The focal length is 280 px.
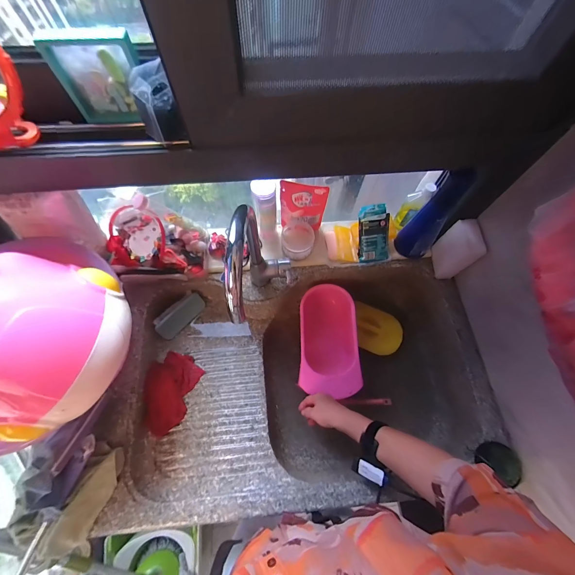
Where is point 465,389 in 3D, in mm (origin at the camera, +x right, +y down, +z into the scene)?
(419, 239, 651)

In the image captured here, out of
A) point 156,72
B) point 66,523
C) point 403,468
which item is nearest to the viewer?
point 156,72

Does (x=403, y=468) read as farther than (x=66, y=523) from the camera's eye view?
No

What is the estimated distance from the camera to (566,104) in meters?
0.386

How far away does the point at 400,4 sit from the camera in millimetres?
558

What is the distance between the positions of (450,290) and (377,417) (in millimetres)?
397

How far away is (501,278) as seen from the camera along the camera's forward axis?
57.5 centimetres

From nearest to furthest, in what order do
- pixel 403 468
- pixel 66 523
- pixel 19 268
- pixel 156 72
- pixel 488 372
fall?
pixel 156 72 → pixel 19 268 → pixel 403 468 → pixel 66 523 → pixel 488 372

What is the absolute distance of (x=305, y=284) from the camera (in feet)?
2.486

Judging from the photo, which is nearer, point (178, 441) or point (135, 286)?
point (178, 441)

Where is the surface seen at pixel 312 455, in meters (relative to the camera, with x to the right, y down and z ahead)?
(0.063, 0.429, 0.708)

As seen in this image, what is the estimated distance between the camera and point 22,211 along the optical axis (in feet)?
1.693

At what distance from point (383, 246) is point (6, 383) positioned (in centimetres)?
72.3

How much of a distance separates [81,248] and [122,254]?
0.246 ft

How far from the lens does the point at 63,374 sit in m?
0.352

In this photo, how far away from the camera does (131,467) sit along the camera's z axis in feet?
1.859

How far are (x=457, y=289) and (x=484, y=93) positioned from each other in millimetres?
427

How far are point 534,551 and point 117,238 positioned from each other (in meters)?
0.829

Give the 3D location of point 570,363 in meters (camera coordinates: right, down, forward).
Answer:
(0.292, 0.078, 0.285)

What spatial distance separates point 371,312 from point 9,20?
0.925m

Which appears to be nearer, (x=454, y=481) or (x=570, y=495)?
(x=454, y=481)

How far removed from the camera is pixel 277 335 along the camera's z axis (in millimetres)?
805

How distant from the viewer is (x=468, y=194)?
570mm
